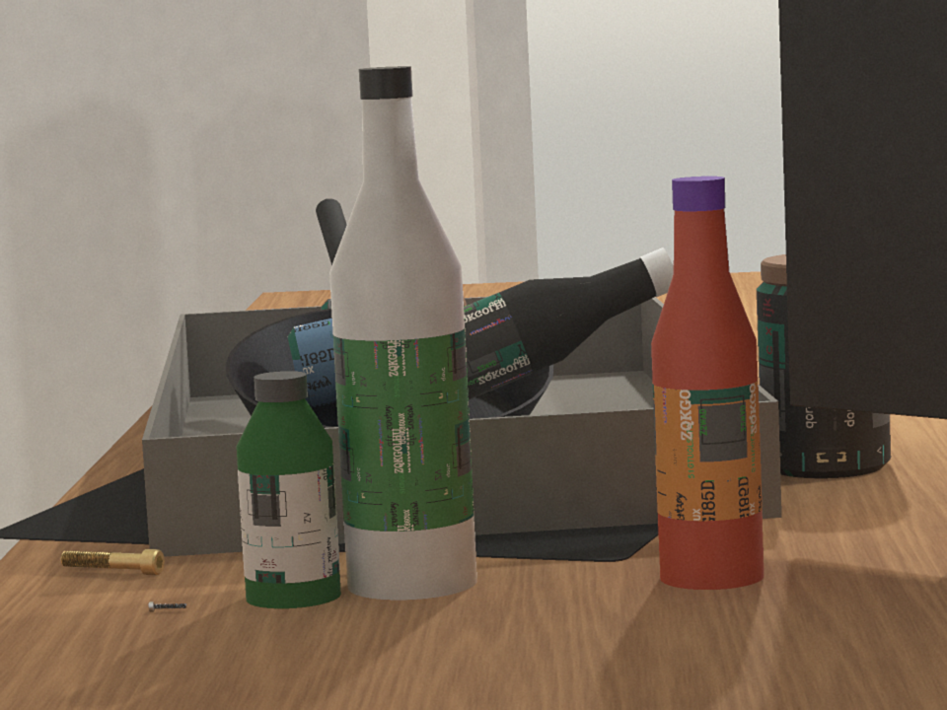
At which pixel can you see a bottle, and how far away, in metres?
(705, 406), 1.421 metres

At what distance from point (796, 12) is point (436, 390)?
0.328 meters

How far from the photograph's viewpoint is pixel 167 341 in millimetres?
5396

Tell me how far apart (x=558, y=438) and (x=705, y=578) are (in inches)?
7.53

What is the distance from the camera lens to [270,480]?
143.1 cm

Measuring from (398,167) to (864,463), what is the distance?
0.460 metres

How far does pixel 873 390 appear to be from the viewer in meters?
1.536

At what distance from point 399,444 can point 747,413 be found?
19.7 centimetres

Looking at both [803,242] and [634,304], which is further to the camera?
[634,304]

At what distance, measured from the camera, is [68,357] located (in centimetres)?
511.2

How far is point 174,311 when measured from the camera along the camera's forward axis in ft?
17.761

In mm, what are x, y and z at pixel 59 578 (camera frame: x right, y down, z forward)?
(-252, 136, 1543)

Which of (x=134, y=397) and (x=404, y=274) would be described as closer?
(x=404, y=274)

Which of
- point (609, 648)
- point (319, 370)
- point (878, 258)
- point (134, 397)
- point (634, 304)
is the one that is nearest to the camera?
point (609, 648)

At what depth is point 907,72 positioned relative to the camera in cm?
148.9

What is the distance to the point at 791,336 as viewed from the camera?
1.569 metres

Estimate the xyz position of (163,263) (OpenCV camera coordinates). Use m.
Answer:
(-0.657, -0.193, 5.375)

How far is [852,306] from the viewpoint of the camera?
153.7 cm
